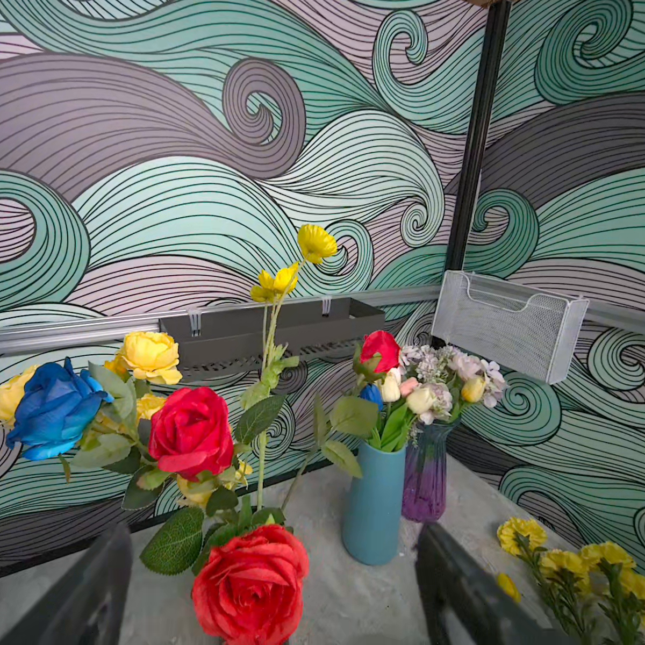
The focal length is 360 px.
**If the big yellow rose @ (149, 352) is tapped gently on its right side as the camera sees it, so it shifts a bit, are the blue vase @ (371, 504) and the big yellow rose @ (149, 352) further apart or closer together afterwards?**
Further apart

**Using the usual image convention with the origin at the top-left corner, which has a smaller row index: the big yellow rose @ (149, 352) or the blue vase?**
The big yellow rose

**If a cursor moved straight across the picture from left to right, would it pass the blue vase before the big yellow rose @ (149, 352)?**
No

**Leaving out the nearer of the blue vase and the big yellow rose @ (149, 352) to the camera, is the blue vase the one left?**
Yes

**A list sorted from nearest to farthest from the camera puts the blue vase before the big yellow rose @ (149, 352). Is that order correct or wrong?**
Wrong

